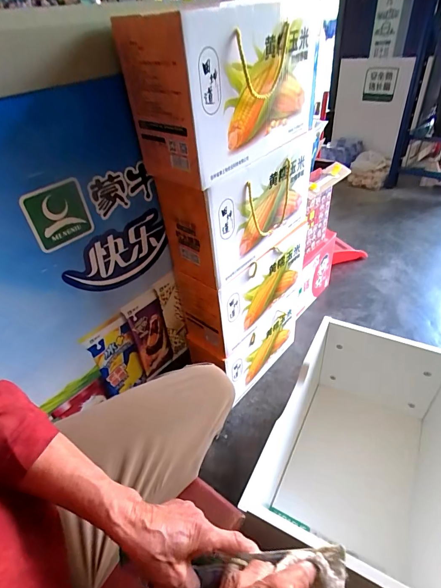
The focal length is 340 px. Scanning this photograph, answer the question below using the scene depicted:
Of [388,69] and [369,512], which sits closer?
[369,512]

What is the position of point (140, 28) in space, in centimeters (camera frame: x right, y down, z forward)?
(-10.3, -34.1, 43.3)

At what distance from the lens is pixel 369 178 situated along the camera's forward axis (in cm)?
178.7

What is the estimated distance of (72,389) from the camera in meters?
0.677

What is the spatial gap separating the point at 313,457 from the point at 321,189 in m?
0.735

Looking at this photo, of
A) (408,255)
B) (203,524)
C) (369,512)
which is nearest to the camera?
(203,524)

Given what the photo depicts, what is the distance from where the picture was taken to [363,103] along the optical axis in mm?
1664

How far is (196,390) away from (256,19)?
535 millimetres

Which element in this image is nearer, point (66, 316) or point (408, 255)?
point (66, 316)

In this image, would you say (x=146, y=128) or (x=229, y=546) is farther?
(x=146, y=128)

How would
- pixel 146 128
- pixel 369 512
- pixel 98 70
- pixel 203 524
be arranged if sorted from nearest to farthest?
1. pixel 203 524
2. pixel 98 70
3. pixel 146 128
4. pixel 369 512

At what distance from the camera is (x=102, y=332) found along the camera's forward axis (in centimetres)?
68.1

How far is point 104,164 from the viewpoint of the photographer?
559mm

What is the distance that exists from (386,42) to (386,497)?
1.614m

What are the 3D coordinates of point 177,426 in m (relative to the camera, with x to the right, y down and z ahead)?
(-0.059, 0.181, 0.461)

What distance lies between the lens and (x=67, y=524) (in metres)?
0.355

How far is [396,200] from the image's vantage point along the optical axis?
1.643 metres

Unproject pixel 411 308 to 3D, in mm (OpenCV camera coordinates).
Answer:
(634, 50, 1127)

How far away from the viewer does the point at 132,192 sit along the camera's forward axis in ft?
2.027

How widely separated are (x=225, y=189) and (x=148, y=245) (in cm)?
21.1

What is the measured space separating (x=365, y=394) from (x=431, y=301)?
50.5 cm

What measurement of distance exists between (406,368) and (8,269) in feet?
2.683

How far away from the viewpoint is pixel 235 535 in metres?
0.349
